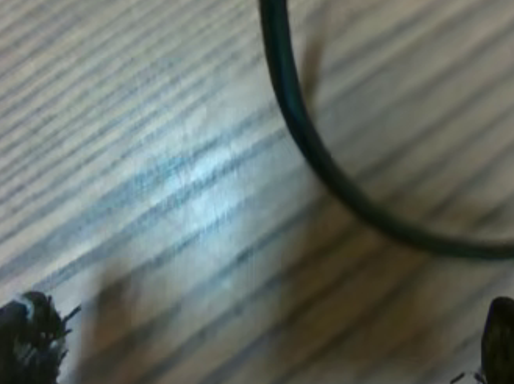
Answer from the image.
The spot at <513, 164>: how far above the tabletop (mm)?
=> 0
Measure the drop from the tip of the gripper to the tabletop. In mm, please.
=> 26
